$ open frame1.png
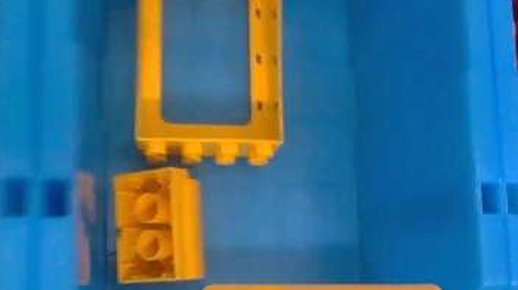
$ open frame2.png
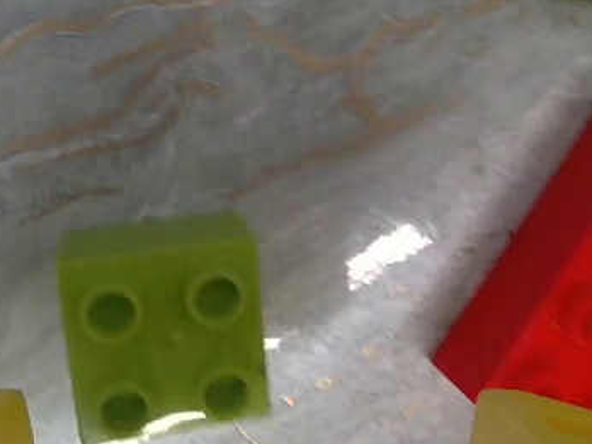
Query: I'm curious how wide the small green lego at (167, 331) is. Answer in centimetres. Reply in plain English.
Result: The small green lego at (167, 331): about 3.0 cm.
